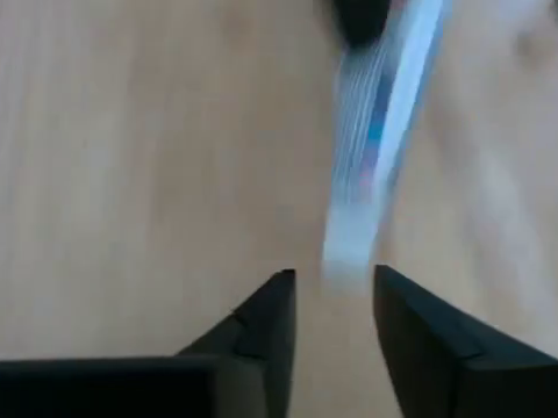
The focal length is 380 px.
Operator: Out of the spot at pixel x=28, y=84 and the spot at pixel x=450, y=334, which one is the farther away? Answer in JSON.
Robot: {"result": "spot at pixel x=28, y=84"}
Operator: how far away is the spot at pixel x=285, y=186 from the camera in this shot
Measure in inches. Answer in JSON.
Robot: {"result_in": 6}
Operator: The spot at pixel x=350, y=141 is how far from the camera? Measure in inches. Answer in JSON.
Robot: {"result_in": 5}
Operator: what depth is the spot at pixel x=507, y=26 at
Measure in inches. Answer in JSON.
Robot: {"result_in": 10}
